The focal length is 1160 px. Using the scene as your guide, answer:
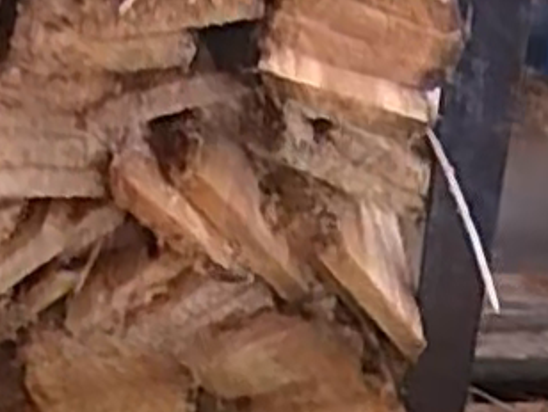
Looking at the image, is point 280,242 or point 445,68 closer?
point 445,68

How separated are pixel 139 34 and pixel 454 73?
13.8 cm

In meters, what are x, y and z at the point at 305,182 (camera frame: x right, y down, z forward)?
(0.016, -0.012, 0.608)

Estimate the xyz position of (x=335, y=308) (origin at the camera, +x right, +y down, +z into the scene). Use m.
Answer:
(0.033, 0.056, 0.632)

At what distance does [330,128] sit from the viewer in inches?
21.48

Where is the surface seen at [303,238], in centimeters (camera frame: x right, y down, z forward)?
(1.5, 1.7, 60.8)

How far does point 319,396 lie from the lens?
0.667m

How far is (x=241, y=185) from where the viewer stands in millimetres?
596

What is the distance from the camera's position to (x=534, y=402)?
169.1 centimetres

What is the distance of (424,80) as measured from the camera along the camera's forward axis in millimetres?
521

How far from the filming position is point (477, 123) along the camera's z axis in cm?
57.4

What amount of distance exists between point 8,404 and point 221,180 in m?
0.222

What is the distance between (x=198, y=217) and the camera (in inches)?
22.57

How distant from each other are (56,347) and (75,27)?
0.213 meters

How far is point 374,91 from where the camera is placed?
20.02 inches

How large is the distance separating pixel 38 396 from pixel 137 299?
3.81 inches

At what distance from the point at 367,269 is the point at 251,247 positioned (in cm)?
6.0

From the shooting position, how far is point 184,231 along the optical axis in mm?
564

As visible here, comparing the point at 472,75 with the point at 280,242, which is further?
the point at 280,242

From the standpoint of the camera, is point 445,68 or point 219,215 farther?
point 219,215

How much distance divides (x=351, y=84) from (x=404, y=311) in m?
0.154
